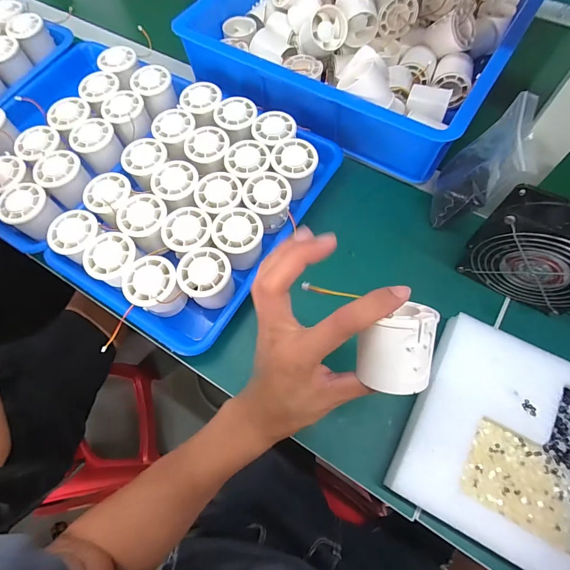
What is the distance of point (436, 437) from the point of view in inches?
12.69

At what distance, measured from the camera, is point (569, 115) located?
29.9 cm

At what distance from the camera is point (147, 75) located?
48.9 cm

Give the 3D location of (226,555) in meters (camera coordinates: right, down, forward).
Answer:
(-0.068, 0.319, 0.410)

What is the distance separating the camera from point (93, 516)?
32.4 centimetres

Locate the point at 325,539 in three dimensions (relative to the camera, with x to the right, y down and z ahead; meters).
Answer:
(0.053, 0.334, 0.457)

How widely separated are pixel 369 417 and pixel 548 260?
0.229 meters

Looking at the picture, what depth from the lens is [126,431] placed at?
1110 millimetres

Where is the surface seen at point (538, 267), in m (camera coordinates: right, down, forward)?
(0.248, -0.017, 0.341)

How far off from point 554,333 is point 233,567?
0.454m

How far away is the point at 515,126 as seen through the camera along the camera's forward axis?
13.68 inches

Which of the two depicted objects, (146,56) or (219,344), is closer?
(219,344)

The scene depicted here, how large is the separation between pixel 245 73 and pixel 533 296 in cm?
46.2

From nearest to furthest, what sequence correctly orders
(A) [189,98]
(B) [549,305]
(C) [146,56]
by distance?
(B) [549,305]
(A) [189,98]
(C) [146,56]

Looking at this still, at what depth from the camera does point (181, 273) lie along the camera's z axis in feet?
1.208

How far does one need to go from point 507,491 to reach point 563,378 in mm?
120

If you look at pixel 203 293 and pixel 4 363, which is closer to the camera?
pixel 203 293

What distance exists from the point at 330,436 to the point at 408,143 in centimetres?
35.2

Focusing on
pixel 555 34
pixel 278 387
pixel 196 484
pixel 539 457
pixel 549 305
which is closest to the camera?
pixel 278 387

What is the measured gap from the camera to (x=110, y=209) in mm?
405

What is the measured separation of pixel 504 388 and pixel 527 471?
7.4 centimetres

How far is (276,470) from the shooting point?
1.642 ft

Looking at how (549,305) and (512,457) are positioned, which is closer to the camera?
(512,457)
